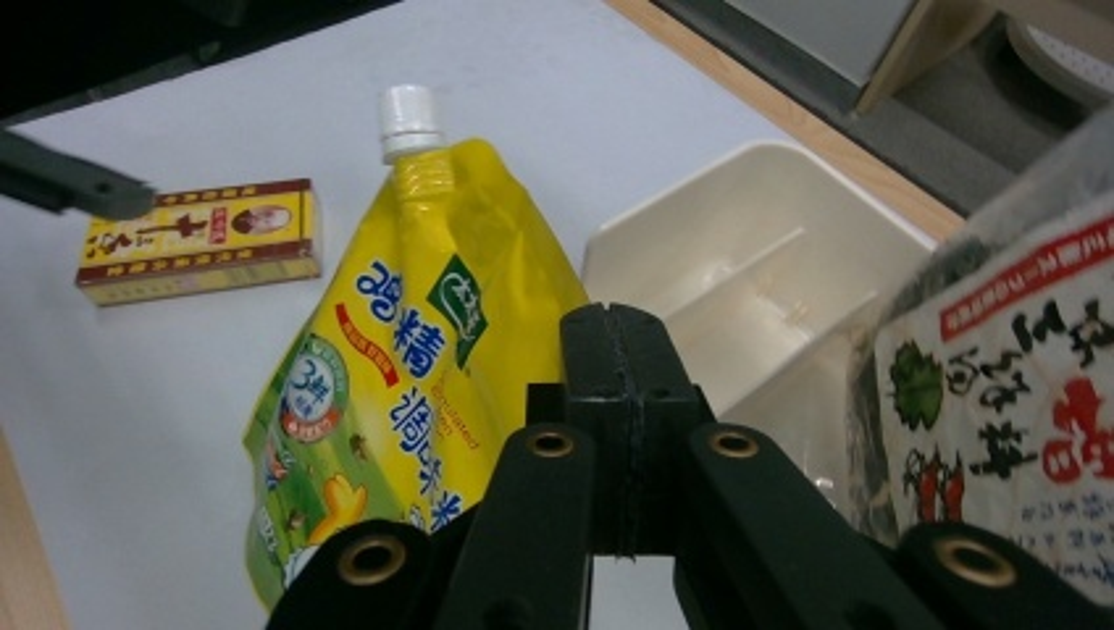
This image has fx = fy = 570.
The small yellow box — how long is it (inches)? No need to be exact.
5
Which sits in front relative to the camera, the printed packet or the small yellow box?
printed packet
